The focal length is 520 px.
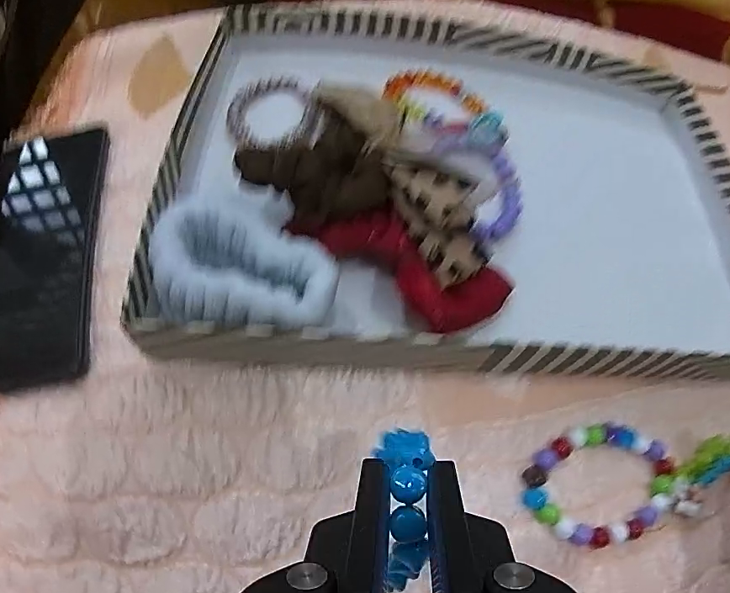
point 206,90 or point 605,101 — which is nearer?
point 206,90

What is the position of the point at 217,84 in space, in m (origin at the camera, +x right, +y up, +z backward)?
(-0.090, 0.129, -0.287)

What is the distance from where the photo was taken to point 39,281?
0.722 ft

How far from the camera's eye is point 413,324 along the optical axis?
0.230 meters

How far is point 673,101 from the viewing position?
1.057 ft

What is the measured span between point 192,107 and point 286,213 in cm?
8.7

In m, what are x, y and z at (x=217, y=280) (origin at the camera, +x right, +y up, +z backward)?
(-0.053, 0.006, -0.181)

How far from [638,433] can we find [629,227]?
0.408ft

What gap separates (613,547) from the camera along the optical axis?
0.187 m

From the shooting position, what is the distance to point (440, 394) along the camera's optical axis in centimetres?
21.6

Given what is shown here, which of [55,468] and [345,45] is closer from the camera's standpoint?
[55,468]

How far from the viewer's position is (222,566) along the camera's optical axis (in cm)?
17.5

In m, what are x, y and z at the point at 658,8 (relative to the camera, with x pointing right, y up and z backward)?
(0.245, 0.260, -0.348)

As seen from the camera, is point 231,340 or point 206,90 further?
point 206,90

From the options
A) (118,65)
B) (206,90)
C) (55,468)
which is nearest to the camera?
(55,468)

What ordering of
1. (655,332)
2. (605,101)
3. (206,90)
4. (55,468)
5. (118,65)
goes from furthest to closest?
1. (605,101)
2. (118,65)
3. (206,90)
4. (655,332)
5. (55,468)

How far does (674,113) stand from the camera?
32.2 centimetres

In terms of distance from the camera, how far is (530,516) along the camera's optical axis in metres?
0.192

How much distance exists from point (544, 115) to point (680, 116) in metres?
0.115

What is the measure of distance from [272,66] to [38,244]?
0.179 m

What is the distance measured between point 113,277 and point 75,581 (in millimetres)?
140

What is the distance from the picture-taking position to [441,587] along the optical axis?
75 millimetres

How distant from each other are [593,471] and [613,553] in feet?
0.127
